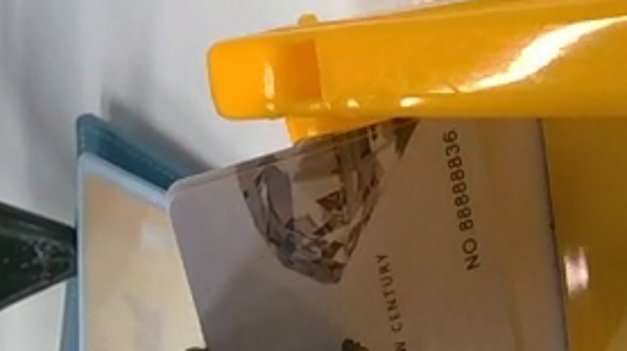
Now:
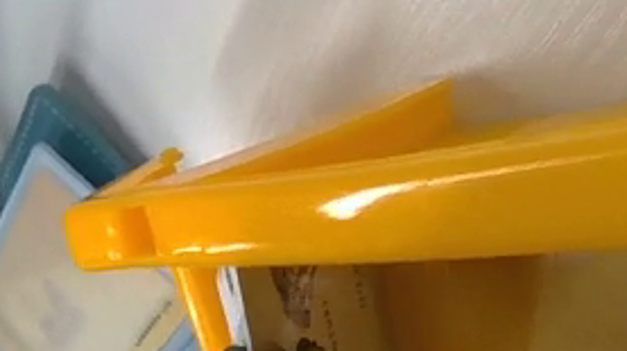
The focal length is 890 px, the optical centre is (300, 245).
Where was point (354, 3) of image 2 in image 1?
hidden
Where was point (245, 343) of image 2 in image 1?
moved
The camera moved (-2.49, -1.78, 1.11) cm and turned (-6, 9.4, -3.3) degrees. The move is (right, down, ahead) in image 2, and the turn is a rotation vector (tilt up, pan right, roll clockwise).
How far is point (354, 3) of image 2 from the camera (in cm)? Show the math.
Match in image 1: hidden, so can't triangulate
Depth by eye: about 17.5 cm
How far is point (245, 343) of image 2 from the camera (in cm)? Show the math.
Match in image 1: it moved, so can't triangulate
Depth by eye: about 12.9 cm
